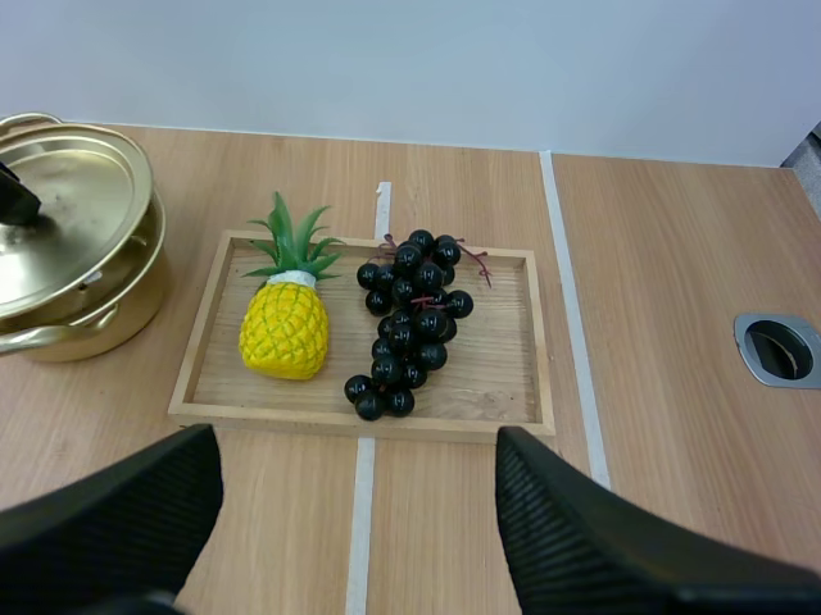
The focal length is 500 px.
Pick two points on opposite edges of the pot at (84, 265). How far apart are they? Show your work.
Real size ≈ 17.5 cm
Edge pixels: (84, 126), (84, 356)
Size in the image = 356 − 126 = 230 px
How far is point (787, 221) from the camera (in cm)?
49.0
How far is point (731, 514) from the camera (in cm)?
34.0
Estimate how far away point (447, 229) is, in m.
0.456
